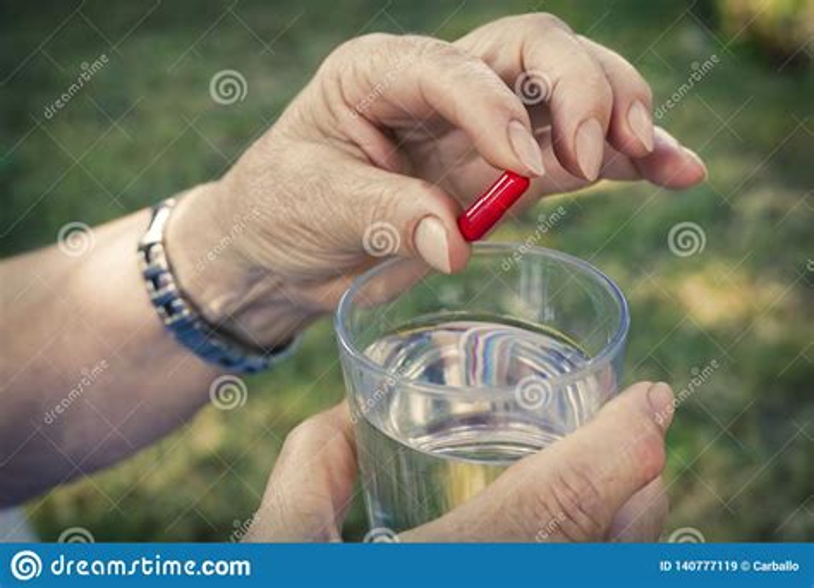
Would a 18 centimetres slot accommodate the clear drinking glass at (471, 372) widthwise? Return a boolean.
true
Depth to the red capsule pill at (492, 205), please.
42.7 centimetres from the camera.
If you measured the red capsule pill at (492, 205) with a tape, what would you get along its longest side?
Somewhere around 2.0 centimetres.
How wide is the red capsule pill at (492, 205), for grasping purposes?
Around 0.7 centimetres, I'd say.
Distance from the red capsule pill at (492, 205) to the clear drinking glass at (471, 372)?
I'd say 4.8 centimetres.
